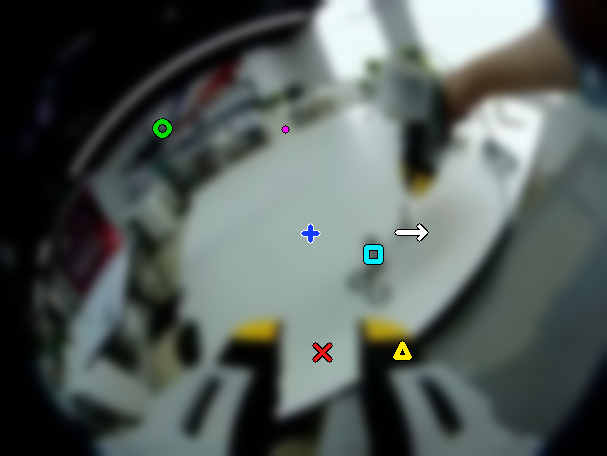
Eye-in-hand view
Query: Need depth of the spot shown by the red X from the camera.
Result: 24.9 centimeters
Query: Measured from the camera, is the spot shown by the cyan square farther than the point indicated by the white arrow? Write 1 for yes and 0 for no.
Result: 0
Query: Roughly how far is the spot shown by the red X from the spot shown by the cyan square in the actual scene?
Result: 16.1 centimeters
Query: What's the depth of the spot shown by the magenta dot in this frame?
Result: 264.5 centimeters
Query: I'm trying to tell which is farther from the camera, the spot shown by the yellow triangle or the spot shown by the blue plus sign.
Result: the spot shown by the blue plus sign
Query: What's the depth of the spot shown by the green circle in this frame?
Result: 350.6 centimeters
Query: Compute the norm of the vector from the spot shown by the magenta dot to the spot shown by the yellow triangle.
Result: 303.3 centimeters
